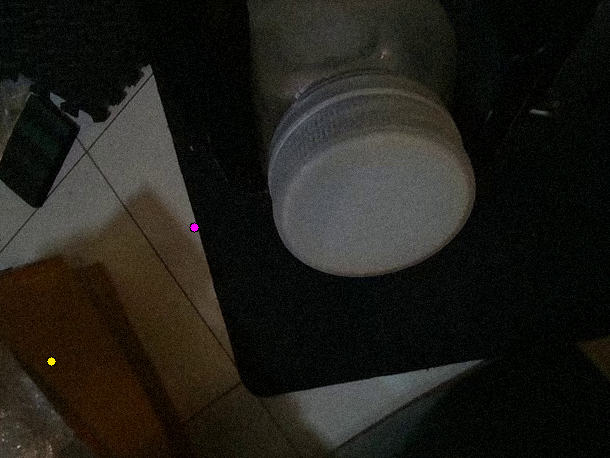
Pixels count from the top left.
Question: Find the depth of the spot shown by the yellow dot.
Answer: about 22 in

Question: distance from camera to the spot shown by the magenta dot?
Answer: about 29 in

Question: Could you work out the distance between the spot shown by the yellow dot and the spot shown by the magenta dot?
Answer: about 12 in

